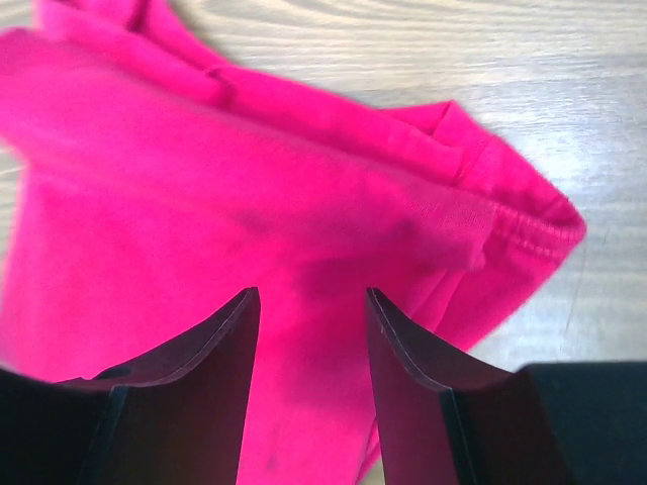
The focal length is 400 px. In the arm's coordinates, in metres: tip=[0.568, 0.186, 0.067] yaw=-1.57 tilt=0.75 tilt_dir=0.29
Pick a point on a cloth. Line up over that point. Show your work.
Cloth: at (192, 177)
Going straight down, the gripper lands at: (325, 282)
Error right in the picture ≈ -0.038 m
Error up in the picture ≈ 0.045 m
Picture right, in the arm's axes = (cos(yaw), sin(yaw)) = (cos(-1.57), sin(-1.57)) = (0.001, -1.000)
Picture up, in the arm's axes = (-sin(yaw), cos(yaw)) = (1.000, 0.001)
Move = error right × picture right + error up × picture up = -0.038 × (0.001, -1.000) + 0.045 × (1.000, 0.001) = (0.045, 0.038) m
New position = tip + move = (0.568, 0.186) + (0.045, 0.038) = (0.613, 0.224) m
Distance to move = √(0.045² + 0.038²) = 0.059 m
Lined up before moving (within 0.02 m)? 0.059 ≥ 0.02, so no
